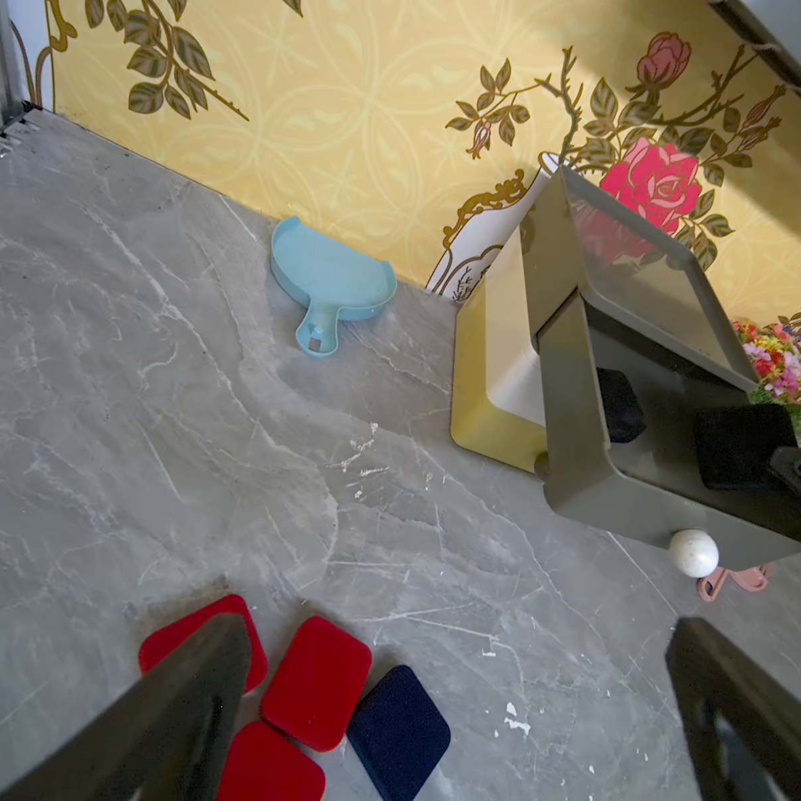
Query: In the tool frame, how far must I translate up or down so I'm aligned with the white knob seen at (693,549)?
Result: Down: 127 millimetres
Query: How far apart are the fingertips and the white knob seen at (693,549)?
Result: Approximately 250 millimetres
